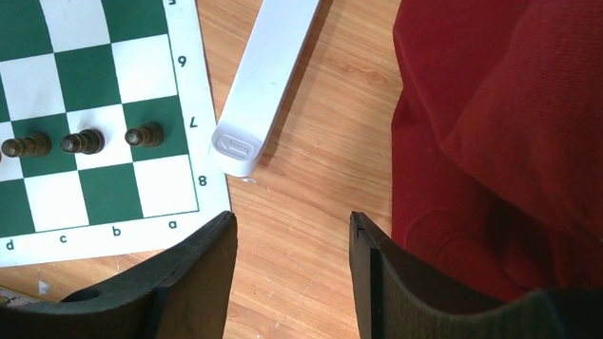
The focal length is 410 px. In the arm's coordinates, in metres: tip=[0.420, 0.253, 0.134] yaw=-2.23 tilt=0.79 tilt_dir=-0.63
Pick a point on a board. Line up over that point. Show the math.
Board: at (55, 38)
Going straight down, the gripper lands at: (305, 187)
Offset right in the image ≈ -0.154 m
Offset up in the image ≈ 0.092 m
Image right, in the arm's axes = (cos(yaw), sin(yaw)) = (cos(-2.23), sin(-2.23)) = (-0.612, -0.790)
Image up, in the arm's axes = (-sin(yaw), cos(yaw)) = (0.790, -0.612)
Move = offset right × image right + offset up × image up = -0.154 × (-0.612, -0.790) + 0.092 × (0.790, -0.612) = (0.167, 0.065) m
New position = tip + move = (0.420, 0.253) + (0.167, 0.065) = (0.587, 0.318) m
Distance to move = √(0.167² + 0.065²) = 0.179 m
Lined up before moving (within 0.02 m)? 0.179 ≥ 0.02, so no
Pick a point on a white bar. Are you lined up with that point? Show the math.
White bar: at (243, 114)
Going straight down, the gripper lands at: (305, 187)
Offset right in the image ≈ -0.035 m
Offset up in the image ≈ 0.044 m
Image right, in the arm's axes = (cos(yaw), sin(yaw)) = (cos(-2.23), sin(-2.23)) = (-0.612, -0.790)
Image up, in the arm's axes = (-sin(yaw), cos(yaw)) = (0.790, -0.612)
Move = offset right × image right + offset up × image up = -0.035 × (-0.612, -0.790) + 0.044 × (0.790, -0.612) = (0.056, 0.001) m
New position = tip + move = (0.420, 0.253) + (0.056, 0.001) = (0.476, 0.254) m
Distance to move = √(0.056² + 0.001²) = 0.056 m
Lined up (within 0.02 m)? 0.056 ≥ 0.02, so no
